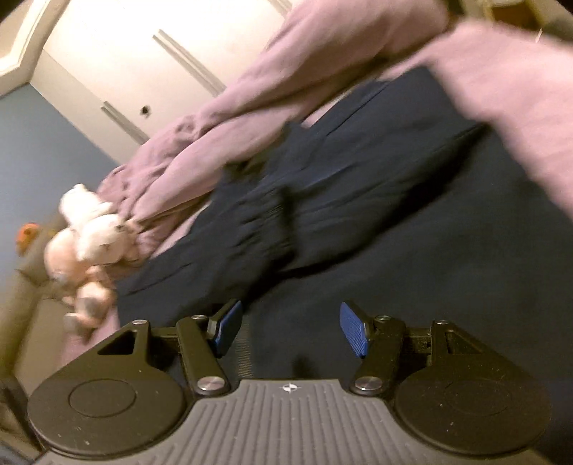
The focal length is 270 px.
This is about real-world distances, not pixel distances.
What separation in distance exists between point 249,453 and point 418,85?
336 millimetres

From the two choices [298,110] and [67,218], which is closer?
[298,110]

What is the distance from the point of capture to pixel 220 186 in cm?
45.5

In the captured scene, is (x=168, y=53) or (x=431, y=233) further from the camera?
(x=168, y=53)

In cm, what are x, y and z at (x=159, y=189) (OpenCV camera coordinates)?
(-33.6, -13.7, 62.0)

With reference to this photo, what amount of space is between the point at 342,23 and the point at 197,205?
534 mm

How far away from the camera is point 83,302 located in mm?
739

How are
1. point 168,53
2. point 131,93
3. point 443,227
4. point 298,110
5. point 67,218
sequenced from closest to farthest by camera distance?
point 443,227
point 298,110
point 67,218
point 168,53
point 131,93

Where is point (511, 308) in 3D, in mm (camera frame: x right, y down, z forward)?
(101, 30, 89)

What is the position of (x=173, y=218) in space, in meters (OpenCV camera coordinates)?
(-0.312, -0.066, 0.670)

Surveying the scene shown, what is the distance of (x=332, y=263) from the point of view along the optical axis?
0.204 m

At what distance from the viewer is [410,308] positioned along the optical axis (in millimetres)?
132

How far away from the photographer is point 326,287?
0.194 m

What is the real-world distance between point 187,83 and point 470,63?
2012mm

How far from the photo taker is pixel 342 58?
395mm

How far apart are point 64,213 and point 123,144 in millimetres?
1508

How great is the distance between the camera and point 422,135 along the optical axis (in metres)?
0.185

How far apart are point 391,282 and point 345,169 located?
138mm

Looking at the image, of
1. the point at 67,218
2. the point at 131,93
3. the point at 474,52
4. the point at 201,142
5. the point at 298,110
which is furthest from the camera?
the point at 131,93

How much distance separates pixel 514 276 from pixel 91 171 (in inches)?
101.76

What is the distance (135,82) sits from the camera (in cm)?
158.9

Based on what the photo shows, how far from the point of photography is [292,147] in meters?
0.379

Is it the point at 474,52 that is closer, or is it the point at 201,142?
the point at 474,52
